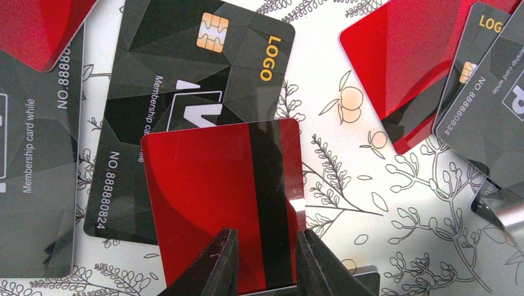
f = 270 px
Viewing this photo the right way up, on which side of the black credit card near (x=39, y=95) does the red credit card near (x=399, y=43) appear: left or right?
Right
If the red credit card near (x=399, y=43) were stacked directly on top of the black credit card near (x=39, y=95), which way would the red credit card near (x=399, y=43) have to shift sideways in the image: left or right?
Left
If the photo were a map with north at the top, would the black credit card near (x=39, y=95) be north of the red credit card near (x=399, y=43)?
No
